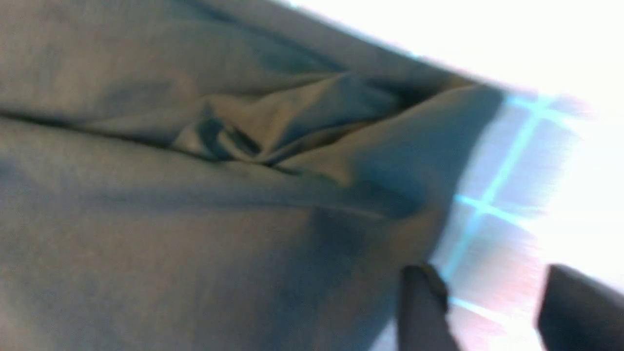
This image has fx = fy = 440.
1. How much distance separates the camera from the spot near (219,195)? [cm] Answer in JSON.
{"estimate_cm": 19.1}
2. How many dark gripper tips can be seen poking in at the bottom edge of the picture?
Two
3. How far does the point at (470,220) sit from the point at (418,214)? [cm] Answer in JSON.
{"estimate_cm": 2.2}
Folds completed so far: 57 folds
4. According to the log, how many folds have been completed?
57 folds have been completed so far.
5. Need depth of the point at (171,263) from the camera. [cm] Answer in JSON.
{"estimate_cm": 20.3}
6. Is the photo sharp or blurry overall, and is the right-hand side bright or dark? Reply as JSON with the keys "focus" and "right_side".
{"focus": "blurry", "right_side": "bright"}
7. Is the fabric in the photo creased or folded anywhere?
Yes, it is.
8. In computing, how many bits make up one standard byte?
Eight bits
